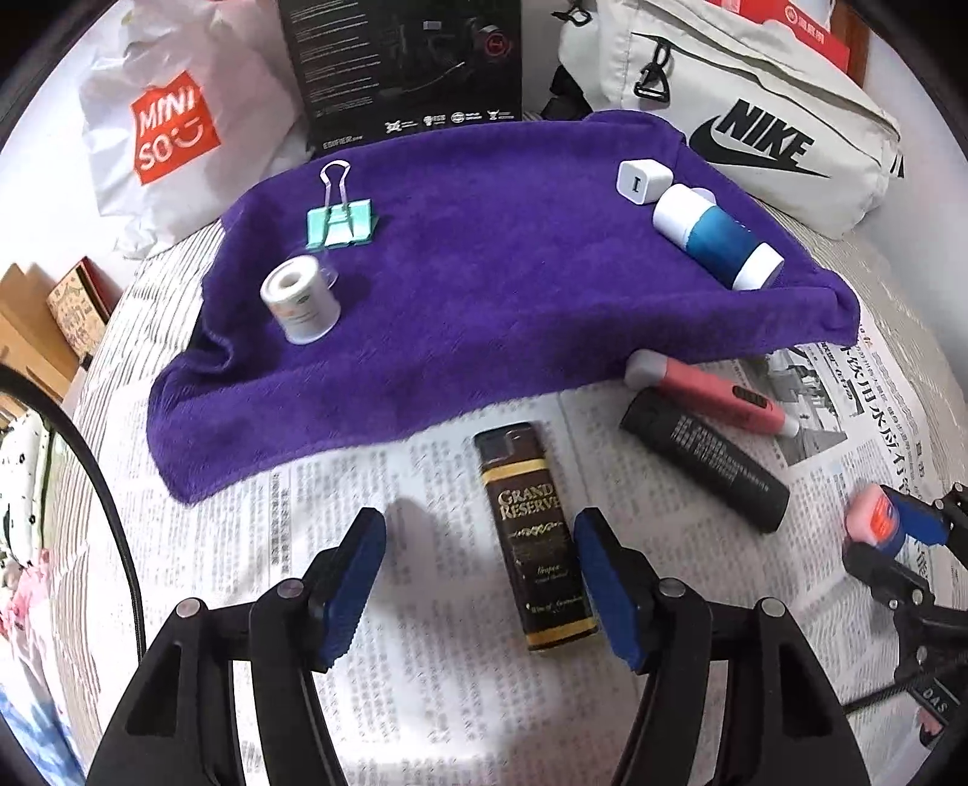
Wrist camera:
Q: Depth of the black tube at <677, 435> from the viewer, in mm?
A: Maybe 123 millimeters.
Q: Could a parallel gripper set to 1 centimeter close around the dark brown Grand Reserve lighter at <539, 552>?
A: no
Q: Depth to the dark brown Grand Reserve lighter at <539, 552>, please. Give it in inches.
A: It's roughly 4.3 inches from the lens.
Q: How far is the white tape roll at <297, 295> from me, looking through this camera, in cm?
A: The depth is 13.8 centimeters.
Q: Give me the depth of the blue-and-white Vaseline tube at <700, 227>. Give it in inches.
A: About 6.0 inches from the camera.
